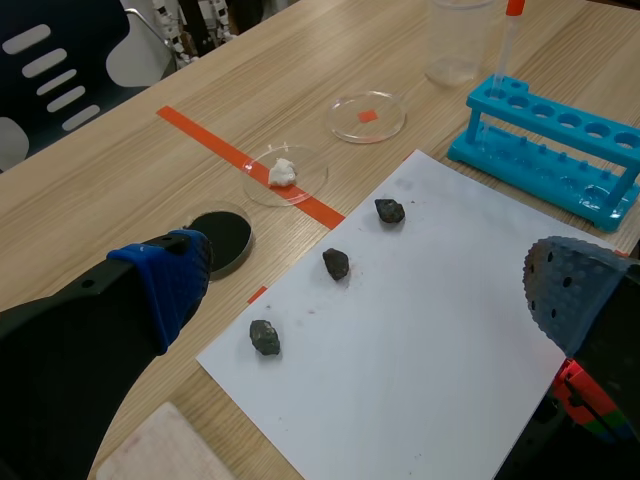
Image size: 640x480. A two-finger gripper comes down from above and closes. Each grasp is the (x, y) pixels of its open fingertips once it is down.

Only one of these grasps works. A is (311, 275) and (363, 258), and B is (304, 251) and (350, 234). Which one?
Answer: A

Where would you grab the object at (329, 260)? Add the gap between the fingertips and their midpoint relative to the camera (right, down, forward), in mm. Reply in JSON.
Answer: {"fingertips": [[312, 270], [361, 262]], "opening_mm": 43, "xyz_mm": [11, 16, 342]}

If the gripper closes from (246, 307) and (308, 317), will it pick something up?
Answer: No

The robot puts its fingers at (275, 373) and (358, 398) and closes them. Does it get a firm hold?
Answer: No

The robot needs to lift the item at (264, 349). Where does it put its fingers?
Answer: [[241, 343], [293, 335]]

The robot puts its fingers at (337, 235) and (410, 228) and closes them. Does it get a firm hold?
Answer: No

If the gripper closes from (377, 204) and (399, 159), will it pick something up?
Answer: No

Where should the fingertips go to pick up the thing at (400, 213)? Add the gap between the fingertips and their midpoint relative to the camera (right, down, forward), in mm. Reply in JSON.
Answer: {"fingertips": [[350, 210], [428, 218]], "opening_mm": 72, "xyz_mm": [61, -31, 369]}

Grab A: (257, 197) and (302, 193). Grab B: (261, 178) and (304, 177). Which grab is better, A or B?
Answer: B

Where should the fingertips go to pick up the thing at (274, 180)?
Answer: [[259, 181], [305, 169]]

